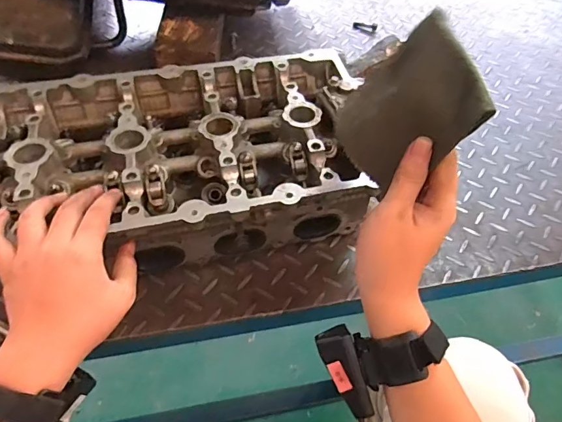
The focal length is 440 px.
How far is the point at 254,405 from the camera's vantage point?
0.82 metres

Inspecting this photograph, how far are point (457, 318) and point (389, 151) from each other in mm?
925

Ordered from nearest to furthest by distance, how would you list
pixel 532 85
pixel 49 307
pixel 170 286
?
1. pixel 49 307
2. pixel 170 286
3. pixel 532 85

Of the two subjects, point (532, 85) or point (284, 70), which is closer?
point (284, 70)

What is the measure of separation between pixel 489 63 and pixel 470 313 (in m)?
0.65

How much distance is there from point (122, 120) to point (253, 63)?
171 millimetres

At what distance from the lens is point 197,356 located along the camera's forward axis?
1090mm

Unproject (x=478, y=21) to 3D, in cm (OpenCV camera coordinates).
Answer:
(37.3, -35.5, 80.2)

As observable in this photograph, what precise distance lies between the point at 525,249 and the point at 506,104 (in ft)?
0.87

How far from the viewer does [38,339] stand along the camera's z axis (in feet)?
1.09

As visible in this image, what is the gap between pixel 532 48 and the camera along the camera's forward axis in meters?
0.77

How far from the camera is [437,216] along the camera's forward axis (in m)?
0.31

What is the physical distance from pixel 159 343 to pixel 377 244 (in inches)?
11.29

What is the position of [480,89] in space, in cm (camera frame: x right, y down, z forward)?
(13.1, -7.9, 27.8)

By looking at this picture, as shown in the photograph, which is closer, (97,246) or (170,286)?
(97,246)

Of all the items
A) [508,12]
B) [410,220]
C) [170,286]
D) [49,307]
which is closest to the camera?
[410,220]

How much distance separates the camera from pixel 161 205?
1.478ft

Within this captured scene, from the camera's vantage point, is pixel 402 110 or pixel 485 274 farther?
pixel 485 274

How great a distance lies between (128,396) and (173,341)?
2.149 feet

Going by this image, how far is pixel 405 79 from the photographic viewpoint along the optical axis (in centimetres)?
32.9

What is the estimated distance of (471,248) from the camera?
0.54 m

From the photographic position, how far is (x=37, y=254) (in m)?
0.36

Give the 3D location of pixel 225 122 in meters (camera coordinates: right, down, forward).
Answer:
(-0.059, -0.097, 0.490)
